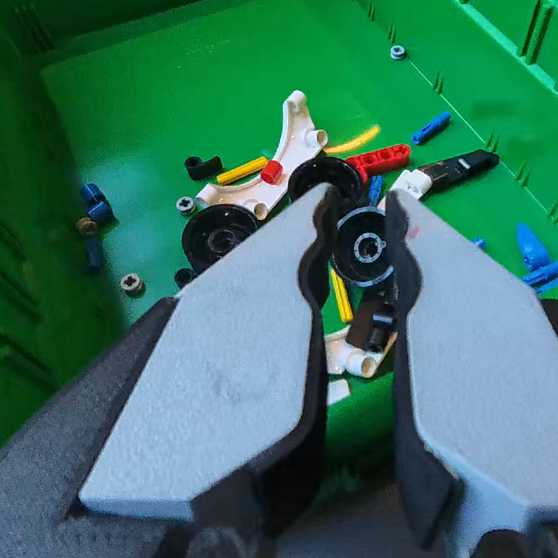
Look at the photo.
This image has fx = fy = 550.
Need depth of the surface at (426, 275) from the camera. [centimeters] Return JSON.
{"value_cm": 9.7}
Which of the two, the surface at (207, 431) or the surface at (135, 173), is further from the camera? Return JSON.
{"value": "surface at (135, 173)"}
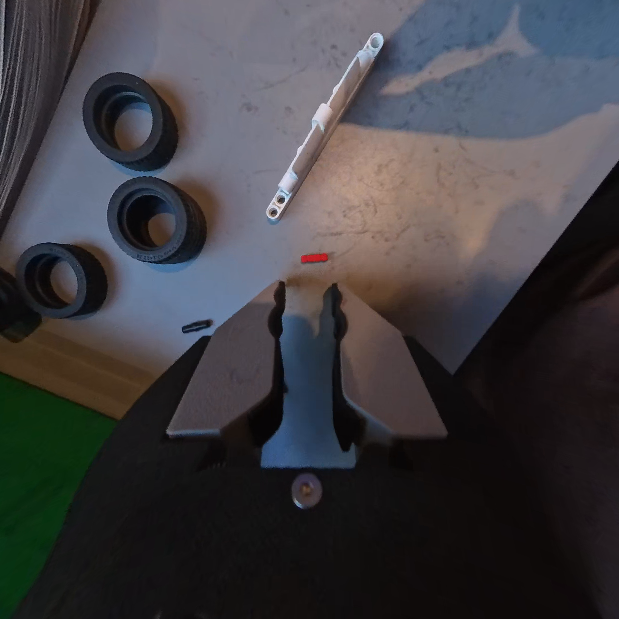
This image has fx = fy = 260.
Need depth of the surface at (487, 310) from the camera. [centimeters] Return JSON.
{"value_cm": 15.5}
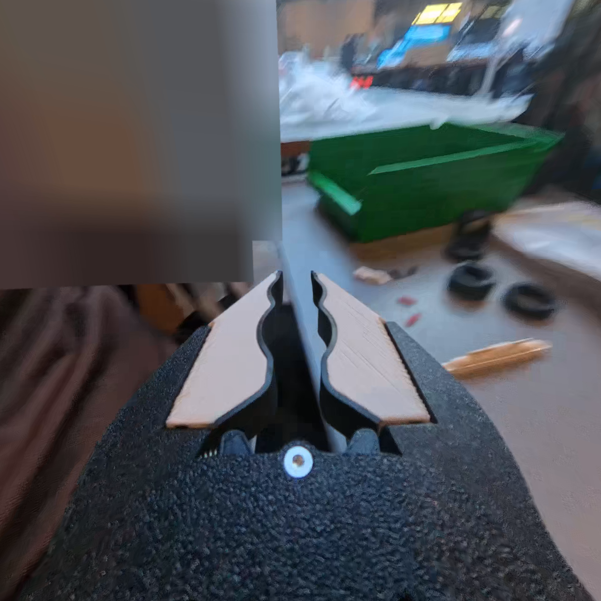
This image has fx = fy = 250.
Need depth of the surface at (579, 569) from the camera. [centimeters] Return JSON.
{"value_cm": 12.8}
